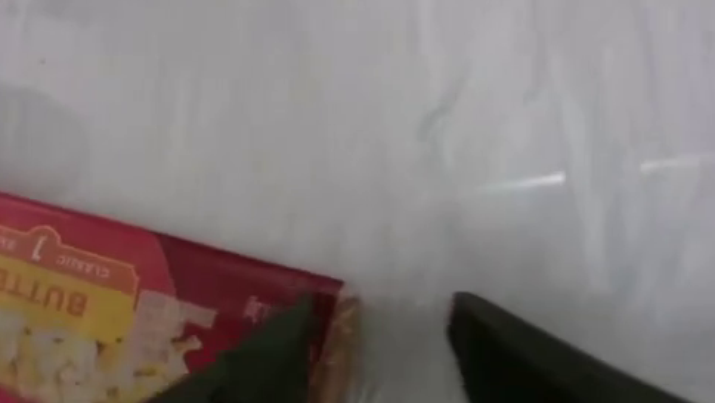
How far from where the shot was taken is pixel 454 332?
102 mm

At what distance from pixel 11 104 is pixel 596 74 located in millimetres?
150

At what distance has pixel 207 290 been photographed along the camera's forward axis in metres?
0.104

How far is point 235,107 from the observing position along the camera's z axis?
11.8 cm

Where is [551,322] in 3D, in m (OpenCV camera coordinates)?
(0.040, 0.025, 0.099)

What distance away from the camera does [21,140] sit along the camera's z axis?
0.421 ft

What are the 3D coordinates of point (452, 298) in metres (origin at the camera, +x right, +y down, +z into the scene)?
(0.020, 0.021, 0.103)

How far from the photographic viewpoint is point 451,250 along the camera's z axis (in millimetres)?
104

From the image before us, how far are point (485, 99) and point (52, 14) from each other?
0.393 ft

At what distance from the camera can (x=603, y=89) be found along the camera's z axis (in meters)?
0.103

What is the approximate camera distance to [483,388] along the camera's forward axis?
8.9 cm

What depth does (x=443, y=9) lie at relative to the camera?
111 millimetres

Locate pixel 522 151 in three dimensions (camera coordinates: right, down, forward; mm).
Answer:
(35, -11, 104)

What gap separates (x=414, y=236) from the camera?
106 millimetres

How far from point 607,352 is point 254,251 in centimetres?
7.9

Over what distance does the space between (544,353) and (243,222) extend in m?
0.072

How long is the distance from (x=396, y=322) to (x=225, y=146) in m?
0.059

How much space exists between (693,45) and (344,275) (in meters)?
0.086
